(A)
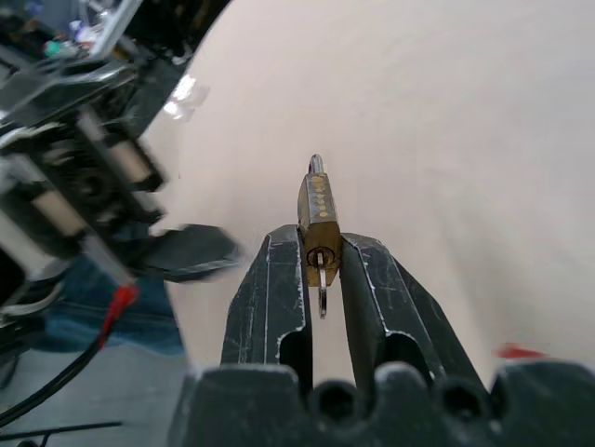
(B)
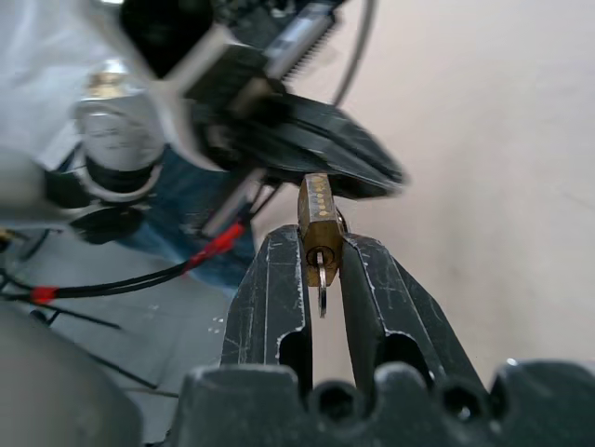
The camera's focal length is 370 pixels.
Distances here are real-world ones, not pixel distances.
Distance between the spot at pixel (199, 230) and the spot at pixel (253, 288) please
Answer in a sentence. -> The distance separating the spot at pixel (199, 230) and the spot at pixel (253, 288) is roughly 9.9 centimeters.
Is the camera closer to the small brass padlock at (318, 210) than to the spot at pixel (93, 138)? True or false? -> true
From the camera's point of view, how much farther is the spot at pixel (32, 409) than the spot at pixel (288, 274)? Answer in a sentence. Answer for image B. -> The range offset of the spot at pixel (32, 409) beyond the spot at pixel (288, 274) is 10.7 centimeters.
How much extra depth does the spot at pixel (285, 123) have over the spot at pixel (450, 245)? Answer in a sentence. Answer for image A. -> Relative to the spot at pixel (450, 245), the spot at pixel (285, 123) is further back by 13.6 centimeters.
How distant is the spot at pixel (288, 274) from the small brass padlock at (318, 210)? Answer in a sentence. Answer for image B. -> The small brass padlock at (318, 210) and the spot at pixel (288, 274) sit about 3.1 centimeters from each other.
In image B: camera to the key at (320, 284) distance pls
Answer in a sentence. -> The key at (320, 284) is at a depth of 10.2 centimeters.
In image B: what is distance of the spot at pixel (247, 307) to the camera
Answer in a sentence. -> The camera sees the spot at pixel (247, 307) at a depth of 6.8 centimeters.
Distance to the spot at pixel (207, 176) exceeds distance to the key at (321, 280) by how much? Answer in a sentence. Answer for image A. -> Subtracting the depth of the key at (321, 280) from that of the spot at pixel (207, 176) gives 26.6 centimeters.
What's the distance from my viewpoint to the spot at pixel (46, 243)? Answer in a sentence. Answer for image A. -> The distance between the camera and the spot at pixel (46, 243) comes out to 14.3 centimeters.
